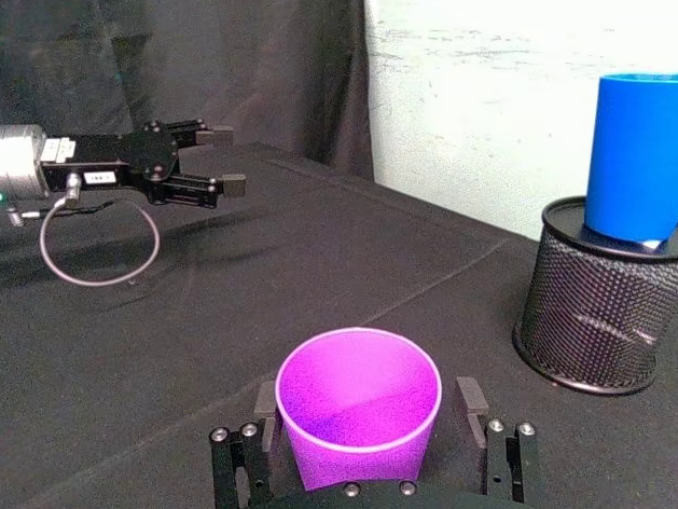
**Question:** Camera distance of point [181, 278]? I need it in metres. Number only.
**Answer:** 0.395

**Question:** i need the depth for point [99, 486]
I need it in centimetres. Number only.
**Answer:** 21.3

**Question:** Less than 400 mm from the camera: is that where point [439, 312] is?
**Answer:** Yep.

